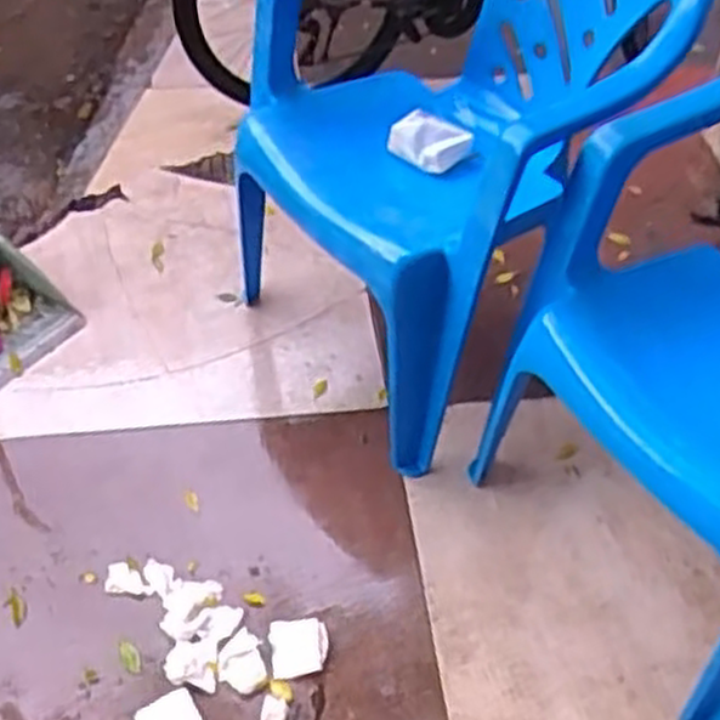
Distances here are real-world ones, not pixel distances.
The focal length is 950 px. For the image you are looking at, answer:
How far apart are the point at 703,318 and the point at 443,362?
1.065 feet

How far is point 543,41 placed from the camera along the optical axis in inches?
52.07

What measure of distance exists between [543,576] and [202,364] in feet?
2.038

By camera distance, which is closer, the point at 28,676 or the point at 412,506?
the point at 28,676

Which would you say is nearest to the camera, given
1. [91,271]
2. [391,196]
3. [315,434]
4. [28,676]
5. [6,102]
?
[28,676]

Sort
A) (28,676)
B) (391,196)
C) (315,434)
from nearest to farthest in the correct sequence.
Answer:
(28,676)
(391,196)
(315,434)

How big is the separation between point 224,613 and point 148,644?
0.102 m

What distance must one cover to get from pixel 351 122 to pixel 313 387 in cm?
41.1

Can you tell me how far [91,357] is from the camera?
1.519 metres

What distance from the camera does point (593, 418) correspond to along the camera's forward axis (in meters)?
1.144

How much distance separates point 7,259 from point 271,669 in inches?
31.66

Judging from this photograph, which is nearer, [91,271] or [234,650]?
[234,650]

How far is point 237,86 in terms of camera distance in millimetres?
2423

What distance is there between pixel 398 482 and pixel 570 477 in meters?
0.253

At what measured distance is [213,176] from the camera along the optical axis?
1777 mm

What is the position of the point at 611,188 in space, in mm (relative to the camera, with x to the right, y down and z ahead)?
(278, -189, 1064)

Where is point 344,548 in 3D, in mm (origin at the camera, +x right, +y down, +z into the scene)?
(-22, 263, 1330)

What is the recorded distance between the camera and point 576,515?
4.503ft

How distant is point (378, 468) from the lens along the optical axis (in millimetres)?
1408

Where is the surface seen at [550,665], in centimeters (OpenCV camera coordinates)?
(24.4, 39.3, 122.8)

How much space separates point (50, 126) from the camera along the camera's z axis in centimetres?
238.4

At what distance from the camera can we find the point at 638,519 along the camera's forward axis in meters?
1.369
